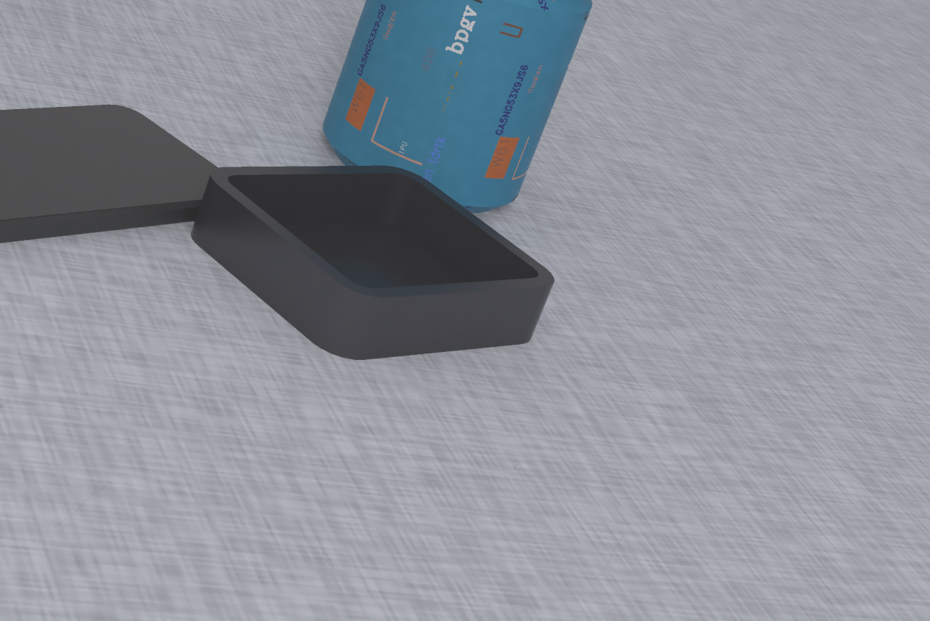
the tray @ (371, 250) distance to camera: 767 mm.
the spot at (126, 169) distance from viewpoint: 741 mm.
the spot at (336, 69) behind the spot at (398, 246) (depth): 164 mm.
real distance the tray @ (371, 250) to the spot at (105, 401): 178 mm.
